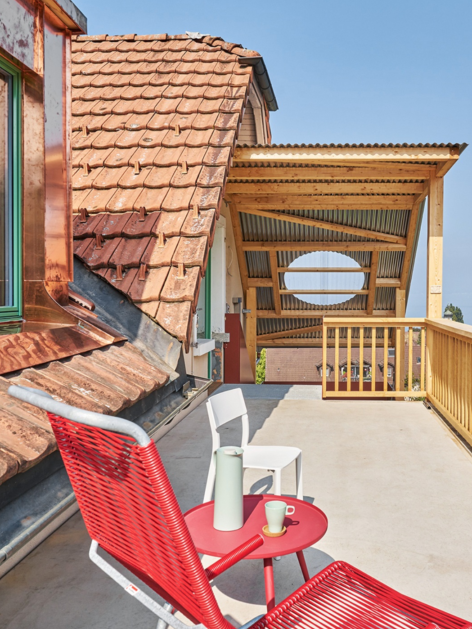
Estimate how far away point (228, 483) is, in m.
2.008
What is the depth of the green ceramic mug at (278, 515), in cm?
193.7
